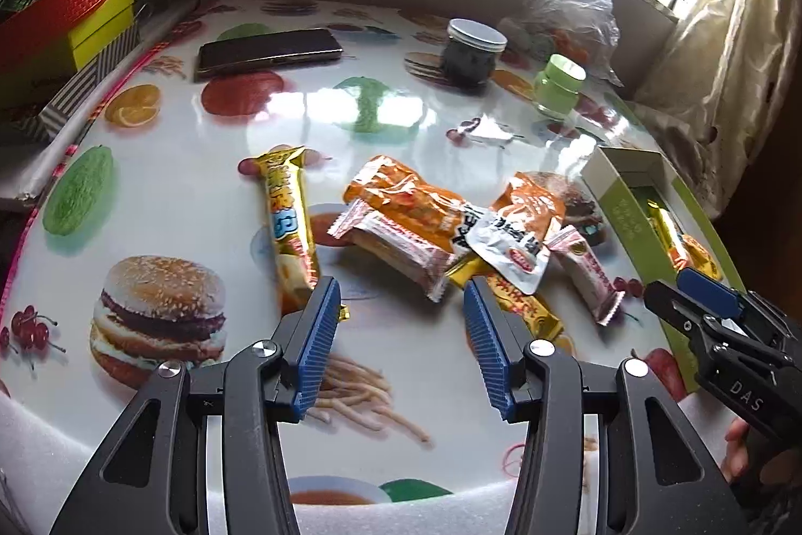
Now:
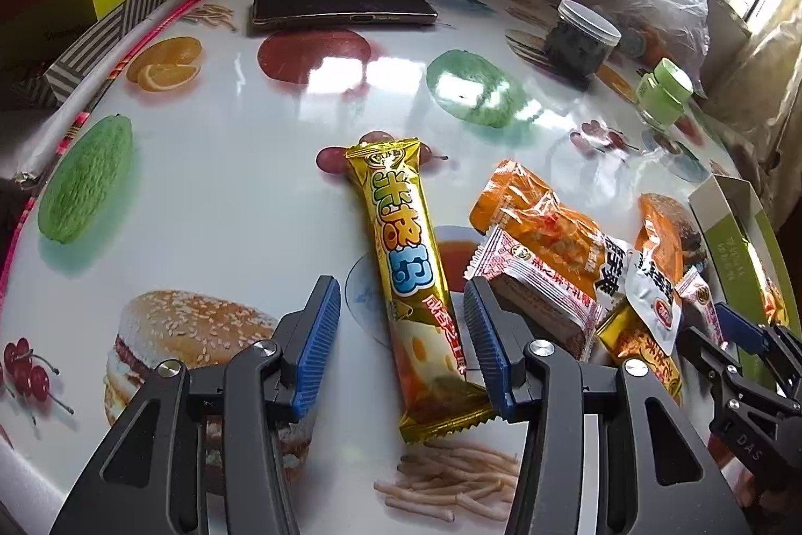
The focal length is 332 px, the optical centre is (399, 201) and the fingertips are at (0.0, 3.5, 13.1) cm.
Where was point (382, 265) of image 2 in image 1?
[270, 226]
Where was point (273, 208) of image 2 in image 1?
[207, 200]
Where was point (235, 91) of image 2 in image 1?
[184, 124]
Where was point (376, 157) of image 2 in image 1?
[271, 159]
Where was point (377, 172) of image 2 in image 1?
[270, 168]
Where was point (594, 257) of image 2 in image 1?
[449, 219]
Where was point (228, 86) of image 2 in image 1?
[179, 121]
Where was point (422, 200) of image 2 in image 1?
[300, 183]
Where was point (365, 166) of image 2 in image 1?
[265, 166]
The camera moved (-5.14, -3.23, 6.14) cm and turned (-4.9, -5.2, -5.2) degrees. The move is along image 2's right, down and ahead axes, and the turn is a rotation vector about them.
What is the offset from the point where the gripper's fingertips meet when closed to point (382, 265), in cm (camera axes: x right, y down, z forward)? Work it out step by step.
Same point in image 1: (270, 226)
Lens distortion: too large to triangulate
Estimated depth: about 12.4 cm
Right of the camera = (x - centre x) * depth / focal length = (382 - 399) * 12.4 / 332 = -0.6 cm
Down from the camera = (y - centre y) * depth / focal length = (265 - 201) * 12.4 / 332 = 2.4 cm
From the fingertips = (right, down, depth) - fingertips = (-0.6, 2.4, 12.4) - (0.0, 3.5, 13.1) = (-0.6, -1.1, -0.7) cm
If I closed now, would that point be between the fingertips? maybe
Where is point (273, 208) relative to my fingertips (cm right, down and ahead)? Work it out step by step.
Same point in image 1: (207, 200)
Lens distortion: too large to triangulate
Estimated depth: about 14.5 cm
Right of the camera: about -5.8 cm
Down from the camera: about 0.3 cm
From the fingertips = (right, down, depth) - fingertips = (-5.8, 0.3, 14.5) - (0.0, 3.5, 13.1) = (-5.8, -3.2, 1.4) cm
If I closed now, would that point be between the fingertips? no
